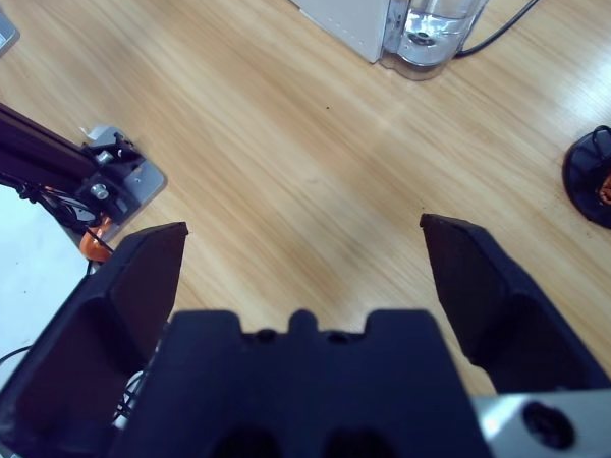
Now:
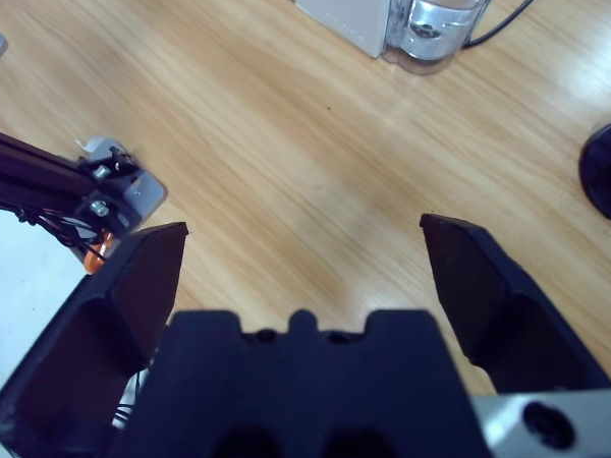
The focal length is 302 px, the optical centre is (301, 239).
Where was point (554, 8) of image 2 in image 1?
[542, 25]
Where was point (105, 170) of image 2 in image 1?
[108, 155]
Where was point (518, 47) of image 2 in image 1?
[507, 59]
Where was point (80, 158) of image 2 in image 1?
[84, 144]
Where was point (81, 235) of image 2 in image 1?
[80, 217]
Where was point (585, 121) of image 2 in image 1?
[568, 129]
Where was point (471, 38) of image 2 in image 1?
[463, 48]
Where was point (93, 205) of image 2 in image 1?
[93, 187]
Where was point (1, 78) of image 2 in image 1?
[11, 66]
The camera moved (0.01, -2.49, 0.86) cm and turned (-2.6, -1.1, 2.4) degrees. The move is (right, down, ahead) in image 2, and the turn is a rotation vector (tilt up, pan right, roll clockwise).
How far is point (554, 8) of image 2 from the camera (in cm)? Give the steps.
In image 1: (542, 25)
Lens distortion: too large to triangulate
Depth by eye ≈ 31.9 cm
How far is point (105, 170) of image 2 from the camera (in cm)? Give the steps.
In image 1: (108, 155)
Lens distortion: small
Corrected for the turn = (108, 155) rotated by (2.6, 1.1, -2.4) degrees = (110, 149)
Disparity in y = 149 - 170 = -21 px
Pixels from centre = 149 - 239 = -90 px
Depth = (focal length × move down - pixels from centre × move ahead) / disparity = (302 × (-2.49) - (-90) × 0.86) / (-21) = (-751.98 - (-77.4)) / (-21) = -674.58 / (-21) = 32.1 cm
